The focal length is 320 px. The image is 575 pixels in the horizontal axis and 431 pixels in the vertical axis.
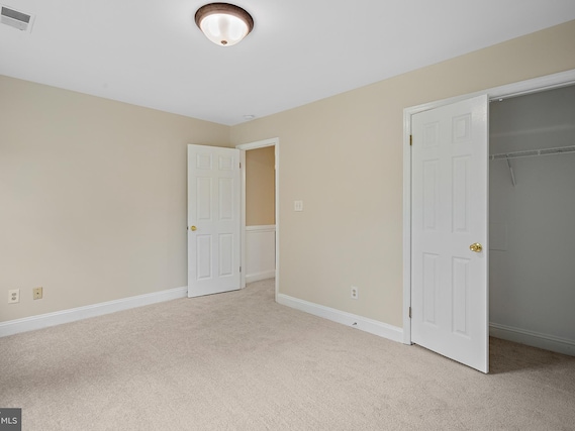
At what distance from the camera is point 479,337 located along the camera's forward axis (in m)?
2.39

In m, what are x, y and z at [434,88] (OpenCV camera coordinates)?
(1.25, -1.09, 2.78)

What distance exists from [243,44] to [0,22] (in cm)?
163

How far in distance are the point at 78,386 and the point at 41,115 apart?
2615 mm

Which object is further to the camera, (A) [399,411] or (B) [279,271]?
(B) [279,271]

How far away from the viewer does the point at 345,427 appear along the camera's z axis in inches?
69.8

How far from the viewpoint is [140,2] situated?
6.19 feet

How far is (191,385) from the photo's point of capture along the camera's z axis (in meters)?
2.15

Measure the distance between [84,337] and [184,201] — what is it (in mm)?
2011

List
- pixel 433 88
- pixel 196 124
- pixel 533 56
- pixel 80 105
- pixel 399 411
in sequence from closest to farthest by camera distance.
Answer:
pixel 399 411
pixel 533 56
pixel 433 88
pixel 80 105
pixel 196 124

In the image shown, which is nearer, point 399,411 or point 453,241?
point 399,411

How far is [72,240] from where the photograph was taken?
10.9 feet

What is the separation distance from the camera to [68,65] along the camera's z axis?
8.86ft

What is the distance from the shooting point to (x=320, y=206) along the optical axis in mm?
3641

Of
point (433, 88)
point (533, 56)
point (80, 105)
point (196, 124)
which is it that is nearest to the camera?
point (533, 56)

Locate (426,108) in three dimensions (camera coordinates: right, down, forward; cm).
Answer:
(120, -92, 280)

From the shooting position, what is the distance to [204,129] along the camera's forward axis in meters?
4.54

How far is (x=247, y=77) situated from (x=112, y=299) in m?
2.90

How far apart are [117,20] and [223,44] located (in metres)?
0.71

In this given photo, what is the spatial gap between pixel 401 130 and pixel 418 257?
1.16 m

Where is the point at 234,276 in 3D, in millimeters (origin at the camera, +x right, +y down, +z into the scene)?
(-782, 897, 4683)

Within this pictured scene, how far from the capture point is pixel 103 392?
205cm
